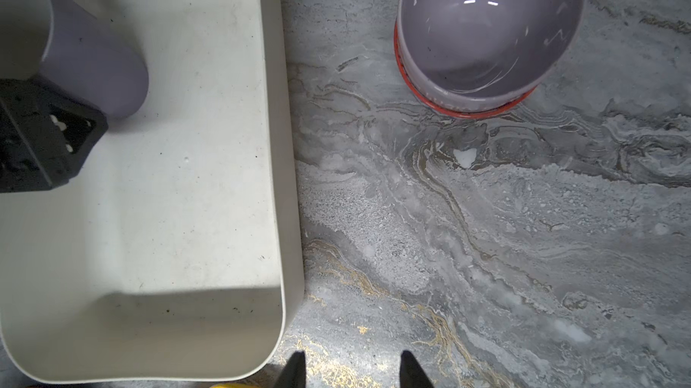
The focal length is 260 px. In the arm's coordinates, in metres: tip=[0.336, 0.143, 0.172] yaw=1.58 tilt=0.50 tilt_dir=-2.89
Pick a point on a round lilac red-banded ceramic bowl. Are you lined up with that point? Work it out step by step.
Round lilac red-banded ceramic bowl: at (485, 47)
Going straight down, the gripper lands at: (370, 277)
Error right in the picture: about 0.102 m
Error up in the picture: about 0.191 m
Picture right, in the arm's axes = (cos(yaw), sin(yaw)) = (cos(1.58), sin(1.58)) = (-0.009, 1.000)
Picture up, in the arm's axes = (-sin(yaw), cos(yaw)) = (-1.000, -0.009)
Move = error right * picture right + error up * picture up = 0.102 * (-0.009, 1.000) + 0.191 * (-1.000, -0.009) = (-0.192, 0.100) m
Goal = tip + move = (0.336, 0.143) + (-0.192, 0.100) = (0.144, 0.243) m
Length of the move = sqrt((-0.192)^2 + 0.100^2) = 0.216 m
Lined up (within 0.02 m)? 0.216 >= 0.02, so no
